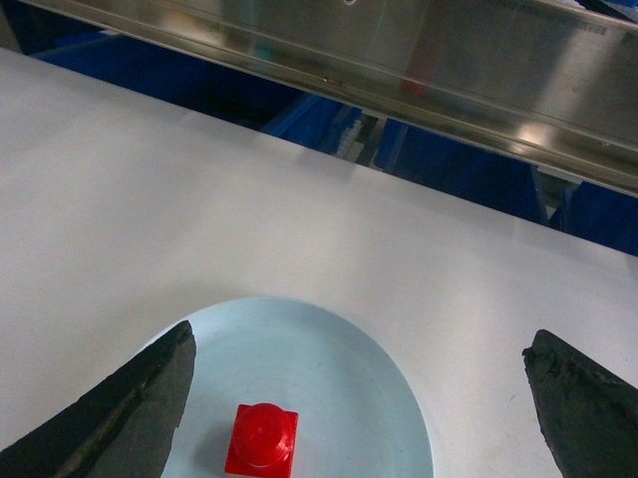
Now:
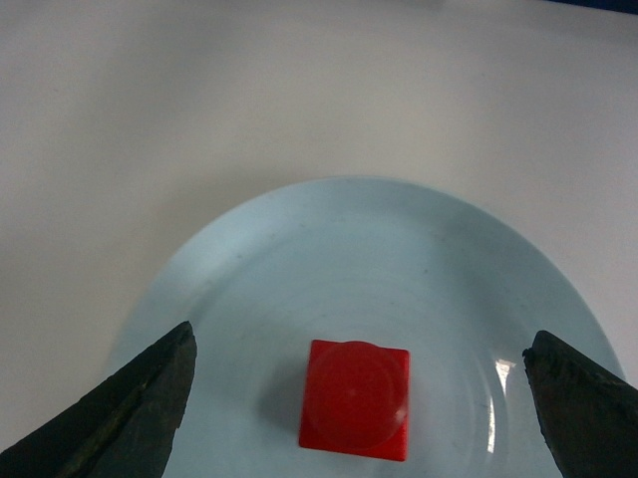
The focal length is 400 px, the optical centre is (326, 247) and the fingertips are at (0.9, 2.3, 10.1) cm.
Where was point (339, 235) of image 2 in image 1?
[264, 336]
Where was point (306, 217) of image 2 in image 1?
[242, 322]
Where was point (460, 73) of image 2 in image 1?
[355, 227]
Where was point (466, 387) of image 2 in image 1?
[337, 444]
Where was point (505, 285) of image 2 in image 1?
[369, 376]
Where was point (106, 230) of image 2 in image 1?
[85, 319]
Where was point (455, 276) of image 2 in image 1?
[338, 368]
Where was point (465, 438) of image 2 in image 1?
out of view
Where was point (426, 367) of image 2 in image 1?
[312, 429]
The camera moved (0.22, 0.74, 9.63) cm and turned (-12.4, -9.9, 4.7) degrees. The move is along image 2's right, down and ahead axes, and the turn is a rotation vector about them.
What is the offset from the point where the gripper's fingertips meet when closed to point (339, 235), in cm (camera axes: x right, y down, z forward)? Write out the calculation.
Match in image 1: (264, 336)
Lens distortion: small
With the camera's turn undone = (264, 336) rotated by (12.4, 9.9, -4.7) degrees = (338, 249)
Shift in y = 249 - 235 = 14 px
Pixels from centre = 249 - 247 = 2 px
Depth = (focal length * move down - pixels from centre * move ahead) / shift = (400 * 0.74 - 2 * 9.63) / 14 = (296 - 19.26) / 14 = 276.74 / 14 = 19.8 cm
Right of the camera = (x - centre x) * depth / focal length = (339 - 326) * 19.8 / 400 = 0.6 cm
Down from the camera = (y - centre y) * depth / focal length = (235 - 247) * 19.8 / 400 = -0.6 cm
From the fingertips = (right, down, depth) - fingertips = (0.6, -0.6, 19.8) - (0.9, 2.3, 10.1) = (-0.3, -2.9, 9.7) cm
Between the fingers? no
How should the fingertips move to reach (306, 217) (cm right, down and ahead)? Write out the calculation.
Match in image 1: (242, 322)
Lens distortion: small, but the parallax is too slight for a reliable depth
Depth: about 19.1 cm
Right of the camera = (x - centre x) * depth / focal length = (306 - 326) * 19.1 / 400 = -1.0 cm
Down from the camera = (y - centre y) * depth / focal length = (217 - 247) * 19.1 / 400 = -1.4 cm
From the fingertips = (right, down, depth) - fingertips = (-1.0, -1.4, 19.1) - (0.9, 2.3, 10.1) = (-1.9, -3.7, 9.0) cm
Between the fingers? no
